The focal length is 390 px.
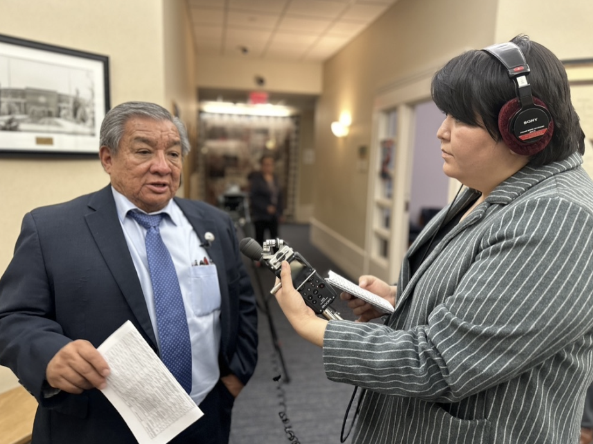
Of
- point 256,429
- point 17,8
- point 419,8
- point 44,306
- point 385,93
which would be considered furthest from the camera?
point 385,93

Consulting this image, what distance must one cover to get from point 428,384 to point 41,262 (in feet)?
3.14

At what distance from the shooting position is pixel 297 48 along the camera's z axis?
19.2 feet

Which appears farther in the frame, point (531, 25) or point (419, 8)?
point (419, 8)

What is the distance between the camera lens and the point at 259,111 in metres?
9.37

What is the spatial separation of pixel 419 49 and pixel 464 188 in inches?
120

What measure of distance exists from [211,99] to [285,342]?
6345 millimetres

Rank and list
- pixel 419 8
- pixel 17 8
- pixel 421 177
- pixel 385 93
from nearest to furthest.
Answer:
pixel 17 8, pixel 419 8, pixel 385 93, pixel 421 177

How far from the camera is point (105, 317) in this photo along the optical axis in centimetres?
103

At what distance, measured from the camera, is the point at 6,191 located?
1649 mm

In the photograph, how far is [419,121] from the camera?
221 inches

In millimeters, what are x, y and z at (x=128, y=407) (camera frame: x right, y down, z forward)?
(-389, 428, 896)

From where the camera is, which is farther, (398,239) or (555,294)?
(398,239)

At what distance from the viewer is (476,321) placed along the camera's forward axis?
0.65 meters

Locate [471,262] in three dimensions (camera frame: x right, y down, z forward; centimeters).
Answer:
(33, 8, 73)

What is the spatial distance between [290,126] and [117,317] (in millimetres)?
8854

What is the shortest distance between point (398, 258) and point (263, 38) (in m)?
3.53

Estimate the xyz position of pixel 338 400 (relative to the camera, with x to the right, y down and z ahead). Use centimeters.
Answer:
(28, 118, 257)

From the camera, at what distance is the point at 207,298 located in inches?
48.0

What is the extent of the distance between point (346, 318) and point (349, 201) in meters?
4.67

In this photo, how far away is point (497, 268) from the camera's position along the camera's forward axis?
65 centimetres

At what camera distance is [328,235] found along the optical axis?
649 centimetres
